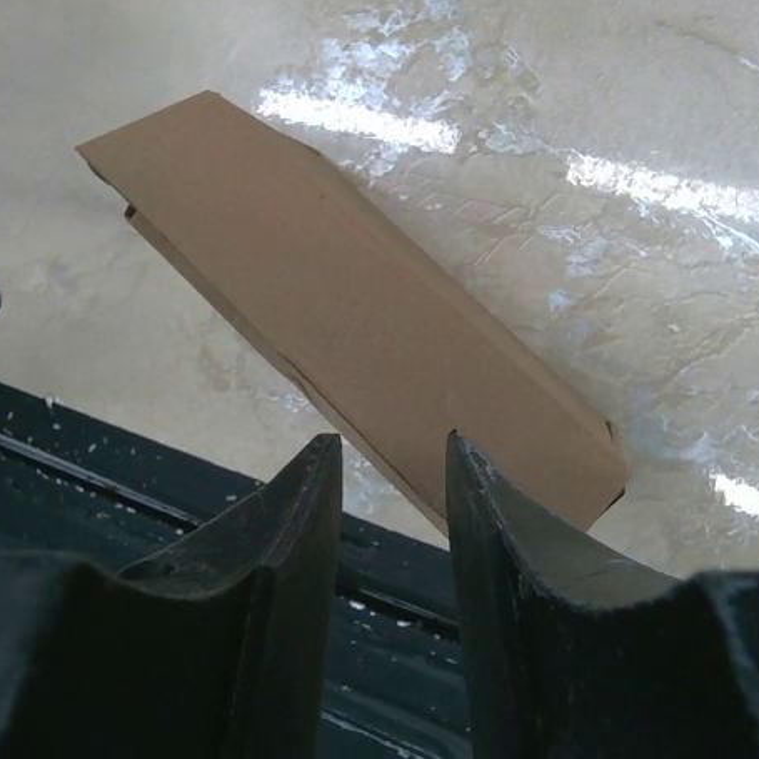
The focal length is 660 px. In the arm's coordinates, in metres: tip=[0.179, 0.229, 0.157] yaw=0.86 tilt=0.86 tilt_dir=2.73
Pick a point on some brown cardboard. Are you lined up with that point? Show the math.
Brown cardboard: at (326, 287)
Where the gripper would land if lowered vertically: (423, 430)
Gap right in the picture ≈ -0.030 m
Gap up in the picture ≈ 0.039 m
Picture right, in the arm's axes = (cos(yaw), sin(yaw)) = (cos(0.86), sin(0.86)) = (0.652, 0.758)
Picture up, in the arm's axes = (-sin(yaw), cos(yaw)) = (-0.758, 0.652)
Move = gap right × picture right + gap up × picture up = -0.030 × (0.652, 0.758) + 0.039 × (-0.758, 0.652) = (-0.049, 0.003) m
New position = tip + move = (0.179, 0.229) + (-0.049, 0.003) = (0.130, 0.232) m
Distance to move = √((-0.049)² + 0.003²) = 0.049 m
Lined up (within 0.02 m)? 0.049 ≥ 0.02, so no
